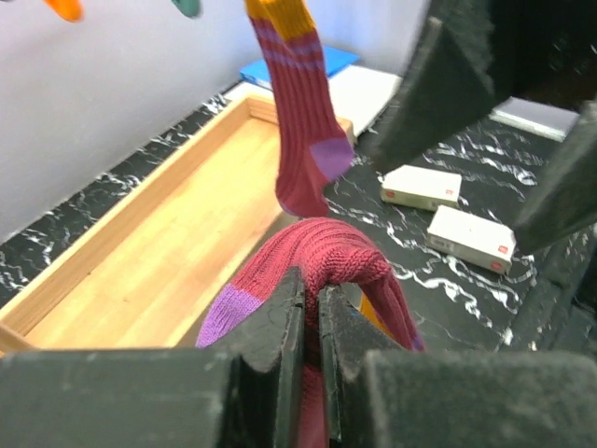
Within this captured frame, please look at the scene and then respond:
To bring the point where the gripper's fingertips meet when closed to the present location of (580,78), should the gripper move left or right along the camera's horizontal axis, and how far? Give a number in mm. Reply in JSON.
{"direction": "right", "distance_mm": 102}

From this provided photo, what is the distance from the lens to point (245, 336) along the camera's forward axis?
0.275ft

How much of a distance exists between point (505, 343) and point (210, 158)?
0.555 metres

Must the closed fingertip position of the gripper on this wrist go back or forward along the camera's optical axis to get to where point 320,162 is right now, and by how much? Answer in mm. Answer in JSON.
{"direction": "forward", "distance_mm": 264}

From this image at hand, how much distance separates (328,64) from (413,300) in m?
0.596

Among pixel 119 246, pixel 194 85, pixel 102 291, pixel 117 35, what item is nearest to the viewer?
pixel 102 291

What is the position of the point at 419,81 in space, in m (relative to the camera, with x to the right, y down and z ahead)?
(0.044, -0.051, 0.144)

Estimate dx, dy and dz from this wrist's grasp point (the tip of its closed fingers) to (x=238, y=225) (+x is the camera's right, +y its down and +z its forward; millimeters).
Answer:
(-97, -17, 481)

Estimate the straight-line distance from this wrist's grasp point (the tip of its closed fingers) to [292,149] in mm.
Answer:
300

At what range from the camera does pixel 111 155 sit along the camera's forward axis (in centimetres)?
76.0

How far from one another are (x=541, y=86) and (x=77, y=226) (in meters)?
0.697

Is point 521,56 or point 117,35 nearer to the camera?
point 521,56

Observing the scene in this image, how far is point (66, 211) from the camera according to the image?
70.3cm

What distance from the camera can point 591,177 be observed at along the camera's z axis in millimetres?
95

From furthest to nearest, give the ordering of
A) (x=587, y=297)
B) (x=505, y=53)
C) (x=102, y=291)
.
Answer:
(x=102, y=291)
(x=587, y=297)
(x=505, y=53)

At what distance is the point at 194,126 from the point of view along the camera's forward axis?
818 millimetres

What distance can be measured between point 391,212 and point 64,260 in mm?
473

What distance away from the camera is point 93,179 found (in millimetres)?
749

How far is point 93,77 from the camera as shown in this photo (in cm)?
68.0

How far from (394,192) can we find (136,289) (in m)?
0.400

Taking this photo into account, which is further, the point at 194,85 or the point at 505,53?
the point at 194,85

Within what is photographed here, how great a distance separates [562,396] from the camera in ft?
0.098

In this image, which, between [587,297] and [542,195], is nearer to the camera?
[542,195]

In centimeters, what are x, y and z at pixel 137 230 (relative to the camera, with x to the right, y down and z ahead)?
(-25.2, 1.0, 64.6)

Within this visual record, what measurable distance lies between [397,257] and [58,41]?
599mm

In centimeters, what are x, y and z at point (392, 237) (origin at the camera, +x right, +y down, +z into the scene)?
(13.9, 2.0, 58.9)

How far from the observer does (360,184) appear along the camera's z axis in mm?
664
